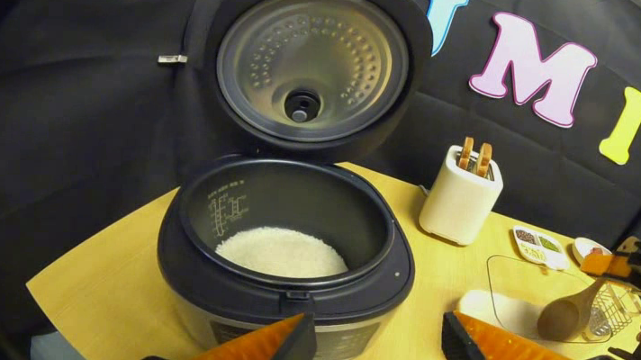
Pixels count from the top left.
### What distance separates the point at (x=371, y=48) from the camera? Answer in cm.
26.3 cm

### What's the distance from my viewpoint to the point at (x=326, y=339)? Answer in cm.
18.4 cm

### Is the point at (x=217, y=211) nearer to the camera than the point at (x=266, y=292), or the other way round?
The point at (x=266, y=292)

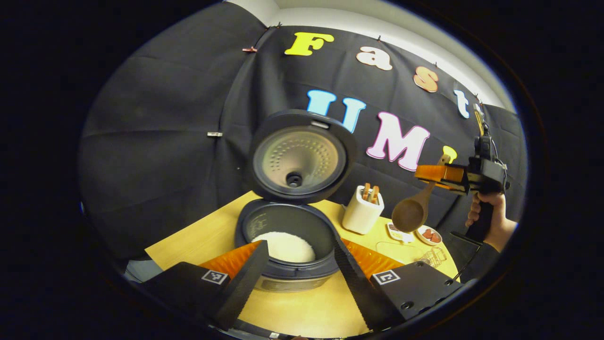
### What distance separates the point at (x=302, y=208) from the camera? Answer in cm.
38.0 cm

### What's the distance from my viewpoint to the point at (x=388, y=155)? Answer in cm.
73.8 cm

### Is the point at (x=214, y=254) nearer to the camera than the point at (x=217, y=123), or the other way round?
The point at (x=214, y=254)

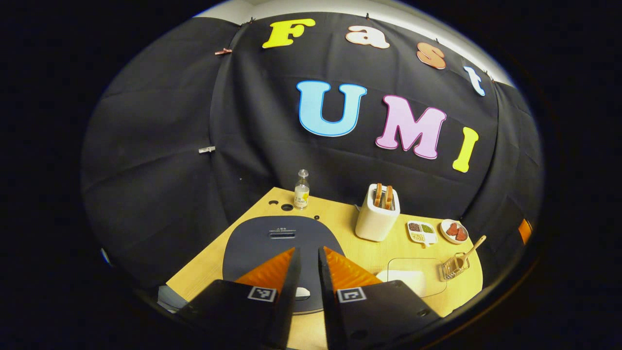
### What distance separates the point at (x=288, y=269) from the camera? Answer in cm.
10.0 cm

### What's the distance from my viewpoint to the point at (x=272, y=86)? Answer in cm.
65.2 cm

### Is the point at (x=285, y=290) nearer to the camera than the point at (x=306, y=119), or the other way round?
The point at (x=285, y=290)

